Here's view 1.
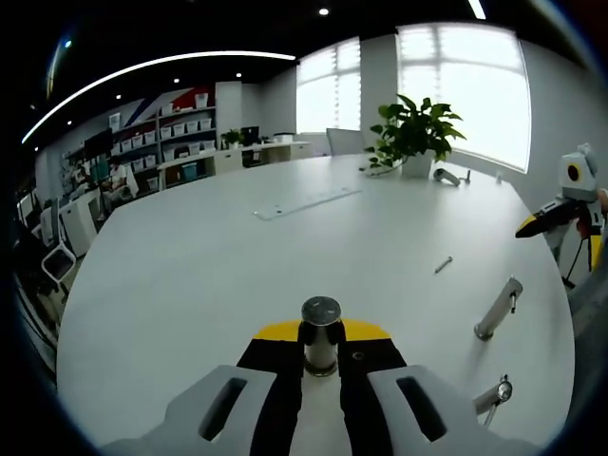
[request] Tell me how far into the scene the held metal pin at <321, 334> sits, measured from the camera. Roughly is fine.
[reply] ~9 cm
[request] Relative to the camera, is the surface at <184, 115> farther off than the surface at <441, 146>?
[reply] Yes
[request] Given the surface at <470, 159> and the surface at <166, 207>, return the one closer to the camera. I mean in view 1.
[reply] The surface at <166, 207>
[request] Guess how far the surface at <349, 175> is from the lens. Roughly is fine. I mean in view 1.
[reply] ~70 cm
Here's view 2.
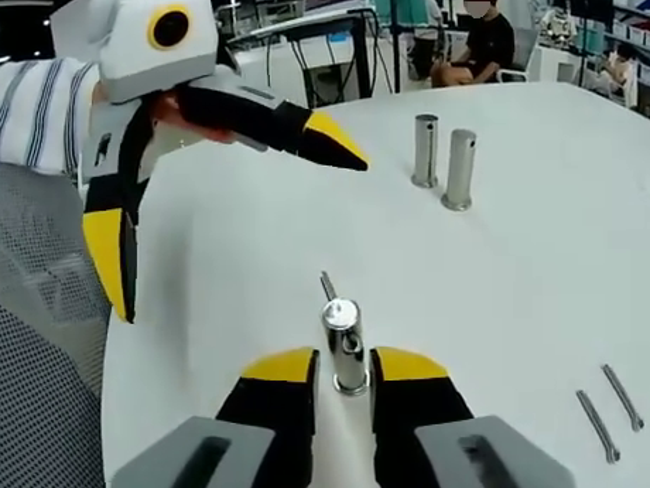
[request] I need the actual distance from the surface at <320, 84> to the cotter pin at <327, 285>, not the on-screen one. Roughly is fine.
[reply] ~219 cm
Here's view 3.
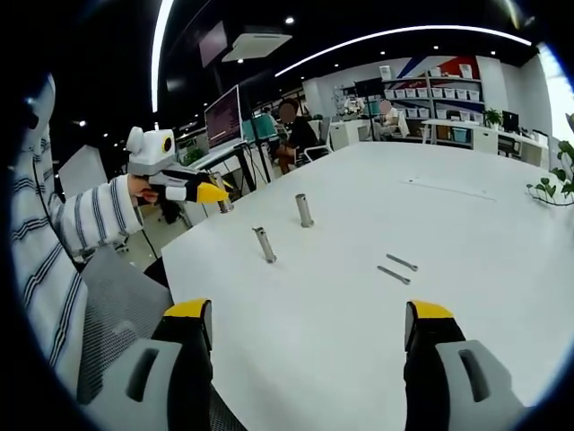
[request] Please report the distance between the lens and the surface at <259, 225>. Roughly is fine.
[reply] ~43 cm
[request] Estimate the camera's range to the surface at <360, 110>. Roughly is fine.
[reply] ~359 cm
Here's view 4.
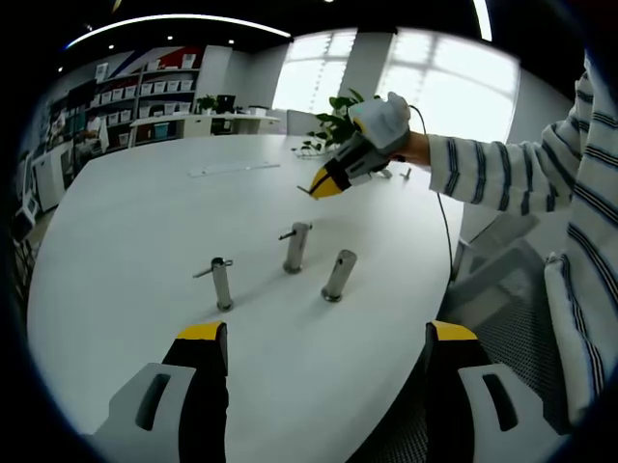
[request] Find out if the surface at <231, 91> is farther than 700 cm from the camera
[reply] No
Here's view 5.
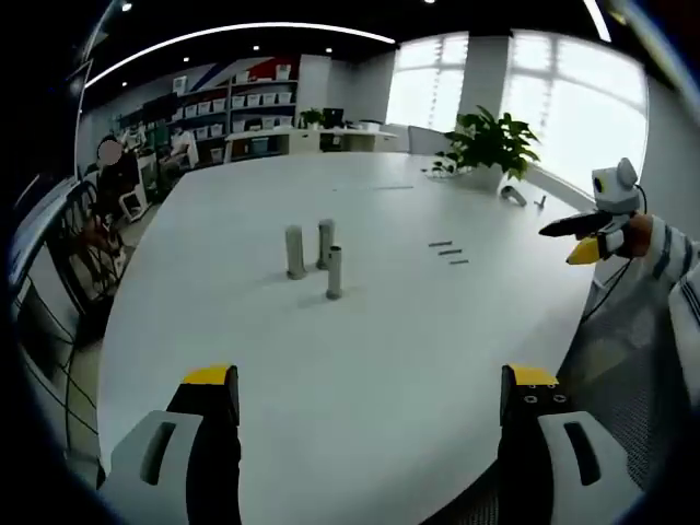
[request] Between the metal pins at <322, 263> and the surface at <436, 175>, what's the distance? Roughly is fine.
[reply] ~76 cm
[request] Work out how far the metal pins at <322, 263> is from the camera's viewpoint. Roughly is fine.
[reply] ~30 cm
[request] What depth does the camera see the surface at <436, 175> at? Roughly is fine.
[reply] ~86 cm
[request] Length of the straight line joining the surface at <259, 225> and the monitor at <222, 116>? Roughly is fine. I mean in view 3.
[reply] ~58 cm
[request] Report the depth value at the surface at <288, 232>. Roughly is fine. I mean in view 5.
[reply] ~24 cm
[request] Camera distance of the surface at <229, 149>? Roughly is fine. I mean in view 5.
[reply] ~224 cm
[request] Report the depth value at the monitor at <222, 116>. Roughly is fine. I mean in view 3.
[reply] ~69 cm
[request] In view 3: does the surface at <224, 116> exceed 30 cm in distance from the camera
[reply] Yes
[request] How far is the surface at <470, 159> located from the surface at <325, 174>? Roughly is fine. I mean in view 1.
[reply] ~200 cm
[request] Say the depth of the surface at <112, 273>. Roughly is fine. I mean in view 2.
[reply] ~9 cm
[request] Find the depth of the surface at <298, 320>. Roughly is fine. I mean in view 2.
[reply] ~17 cm
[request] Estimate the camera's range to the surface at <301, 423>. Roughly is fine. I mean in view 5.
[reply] ~14 cm
